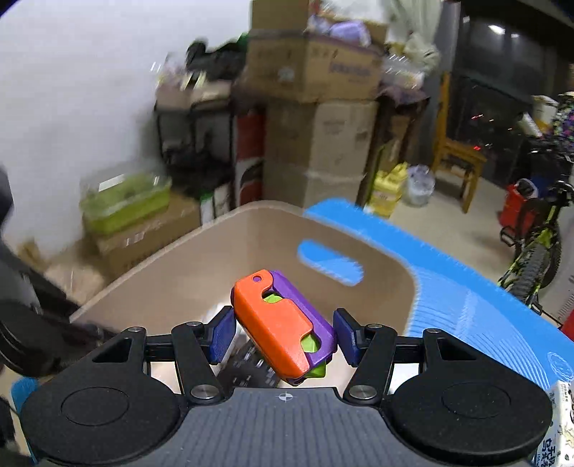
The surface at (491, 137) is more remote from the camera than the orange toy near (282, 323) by 74.3 in.
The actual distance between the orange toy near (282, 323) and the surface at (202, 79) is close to 39.1 in.
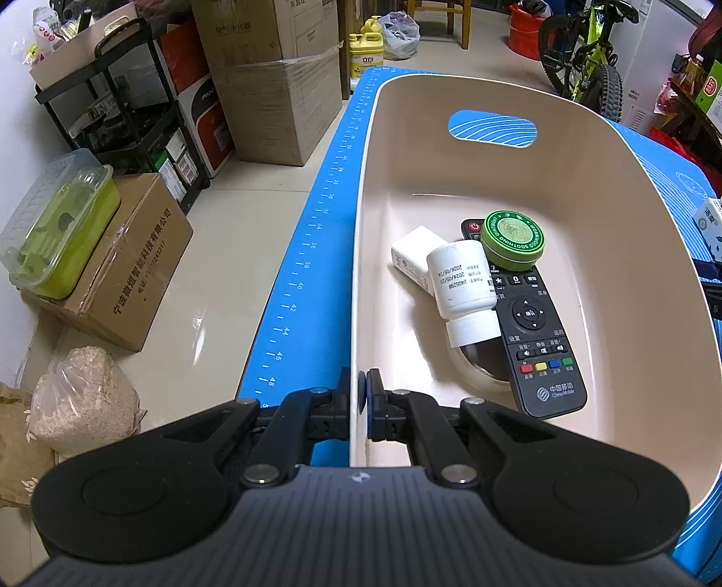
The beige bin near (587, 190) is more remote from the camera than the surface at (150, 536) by 8.1 in.
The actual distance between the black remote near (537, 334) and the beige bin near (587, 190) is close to 6.1 in.
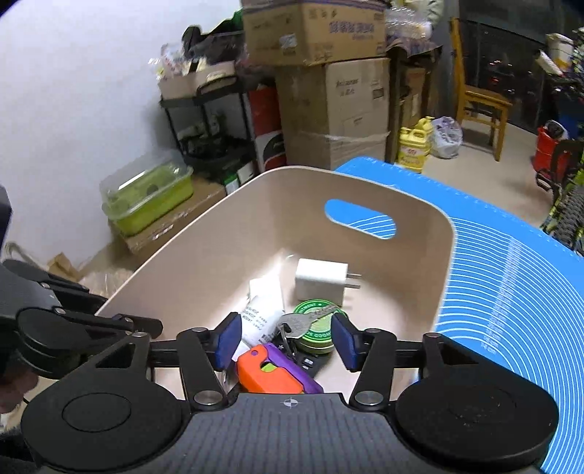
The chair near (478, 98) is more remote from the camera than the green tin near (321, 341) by 39.2 in.
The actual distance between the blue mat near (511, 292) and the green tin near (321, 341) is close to 10.6 in.
